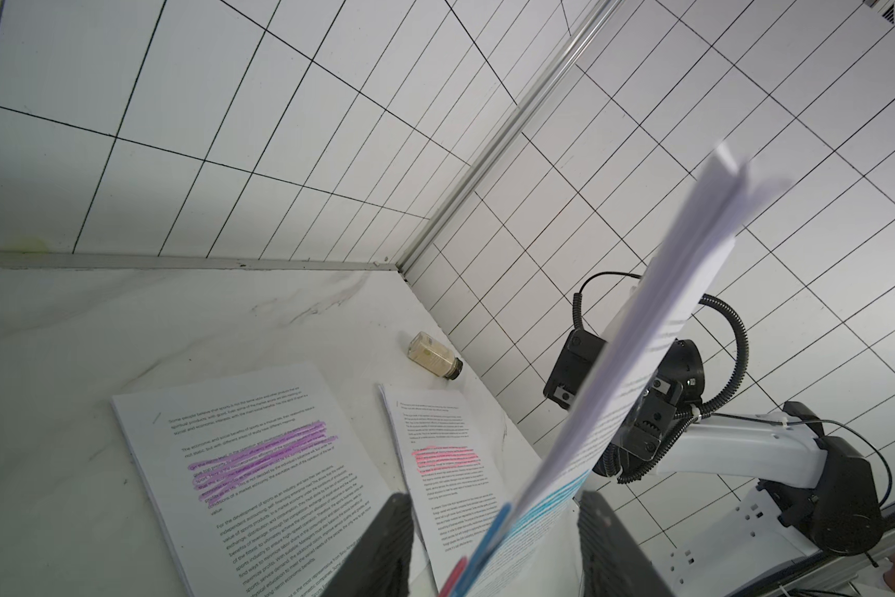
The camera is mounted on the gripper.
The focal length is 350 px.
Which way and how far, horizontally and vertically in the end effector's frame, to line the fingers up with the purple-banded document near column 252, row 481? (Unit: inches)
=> 9.5 in to the left; 8.6 in down.
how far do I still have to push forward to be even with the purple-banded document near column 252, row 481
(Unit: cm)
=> About 18.1 cm.
